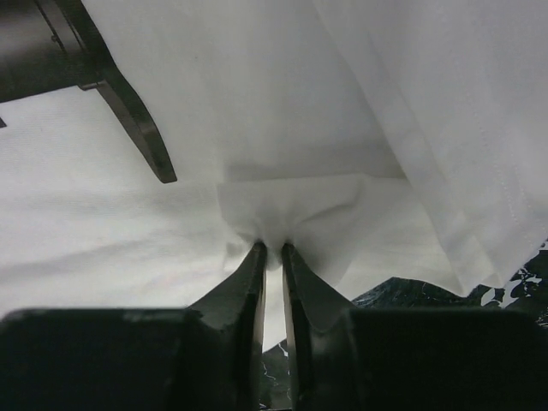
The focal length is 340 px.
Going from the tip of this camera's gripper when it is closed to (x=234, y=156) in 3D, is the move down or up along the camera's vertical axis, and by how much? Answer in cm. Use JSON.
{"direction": "up", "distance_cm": 3.8}

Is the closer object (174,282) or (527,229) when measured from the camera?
(527,229)

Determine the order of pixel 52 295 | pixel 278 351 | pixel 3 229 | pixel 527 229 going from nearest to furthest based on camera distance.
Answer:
pixel 527 229
pixel 3 229
pixel 52 295
pixel 278 351

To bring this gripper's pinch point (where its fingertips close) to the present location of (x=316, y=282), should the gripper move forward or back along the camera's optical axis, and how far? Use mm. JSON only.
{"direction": "back", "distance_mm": 50}

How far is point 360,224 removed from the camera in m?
0.130

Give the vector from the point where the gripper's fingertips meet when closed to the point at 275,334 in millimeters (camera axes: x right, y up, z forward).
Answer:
(1, -54, 46)

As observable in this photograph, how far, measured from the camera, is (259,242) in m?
0.143

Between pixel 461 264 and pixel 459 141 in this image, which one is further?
pixel 461 264

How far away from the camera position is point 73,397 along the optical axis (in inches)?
1.15

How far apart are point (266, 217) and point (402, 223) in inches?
2.08

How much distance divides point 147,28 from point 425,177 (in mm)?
100

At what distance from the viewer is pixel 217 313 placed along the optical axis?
76 mm

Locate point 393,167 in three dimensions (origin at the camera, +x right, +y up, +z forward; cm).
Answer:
(4.1, 1.5, 11.9)

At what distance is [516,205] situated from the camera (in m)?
0.120

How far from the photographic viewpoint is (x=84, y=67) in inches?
3.97

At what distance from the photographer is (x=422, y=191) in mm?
120

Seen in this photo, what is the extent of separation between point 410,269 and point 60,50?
15.1cm

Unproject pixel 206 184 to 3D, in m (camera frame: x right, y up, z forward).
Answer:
(-0.027, 0.009, 0.128)

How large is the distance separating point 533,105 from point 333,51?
0.211ft

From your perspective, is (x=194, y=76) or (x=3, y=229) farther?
(x=3, y=229)

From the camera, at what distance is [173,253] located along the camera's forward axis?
15.5 cm

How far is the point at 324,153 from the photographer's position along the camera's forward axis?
117mm

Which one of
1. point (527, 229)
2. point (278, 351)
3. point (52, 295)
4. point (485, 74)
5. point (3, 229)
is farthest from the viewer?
point (278, 351)

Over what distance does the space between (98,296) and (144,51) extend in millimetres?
141

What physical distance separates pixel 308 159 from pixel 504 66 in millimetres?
64

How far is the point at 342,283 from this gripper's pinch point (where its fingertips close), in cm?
3.7

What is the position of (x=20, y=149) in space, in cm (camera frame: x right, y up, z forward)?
(-9.3, 2.2, 11.9)
